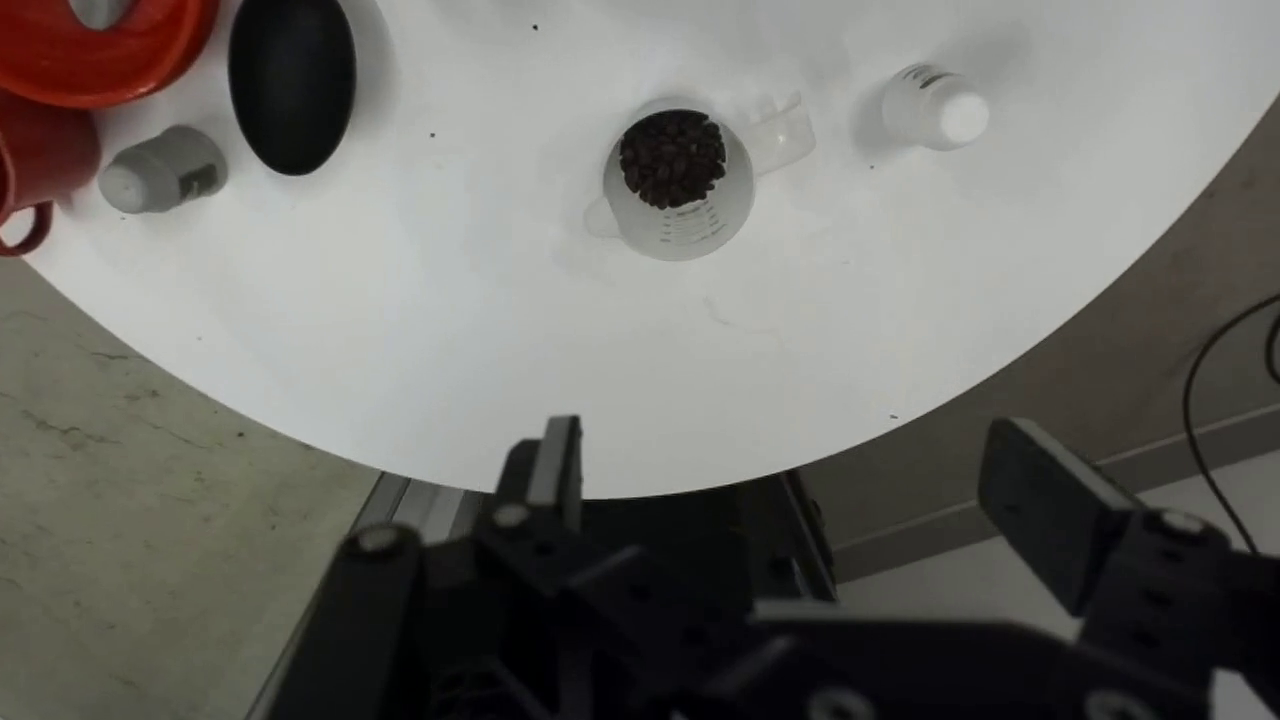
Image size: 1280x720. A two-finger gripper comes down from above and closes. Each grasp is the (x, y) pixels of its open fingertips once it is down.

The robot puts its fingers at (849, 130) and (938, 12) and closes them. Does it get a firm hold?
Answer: No

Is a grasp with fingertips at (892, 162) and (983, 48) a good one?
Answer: Yes

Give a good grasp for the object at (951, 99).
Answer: [[910, 53], [959, 173]]

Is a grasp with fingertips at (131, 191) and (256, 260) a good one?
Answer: No

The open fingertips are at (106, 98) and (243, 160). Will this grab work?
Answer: No

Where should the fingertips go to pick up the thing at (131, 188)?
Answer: [[138, 123], [191, 220]]

